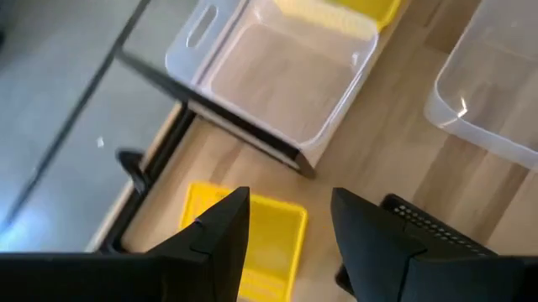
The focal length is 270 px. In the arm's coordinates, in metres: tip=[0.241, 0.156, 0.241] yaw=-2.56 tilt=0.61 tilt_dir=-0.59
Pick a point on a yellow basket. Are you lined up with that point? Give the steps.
Yellow basket: pixel (273, 243)
Spot straight below the gripper: (333, 208)
Offset right in the image ≈ -0.081 m
Offset up in the image ≈ -0.047 m
Image right, in the arm's axes = (cos(yaw), sin(yaw)) = (cos(-2.56), sin(-2.56)) = (-0.836, -0.549)
Image up, in the arm's axes = (-sin(yaw), cos(yaw)) = (0.549, -0.836)
Move = offset right × image right + offset up × image up = -0.081 × (-0.836, -0.549) + (-0.047) × (0.549, -0.836) = (0.042, 0.084) m
Goal = tip + move = (0.241, 0.156) + (0.042, 0.084) = (0.283, 0.240) m
Length of the move = √(0.042² + 0.084²) = 0.094 m
Lined up (within 0.02 m)? 0.094 ≥ 0.02, so no
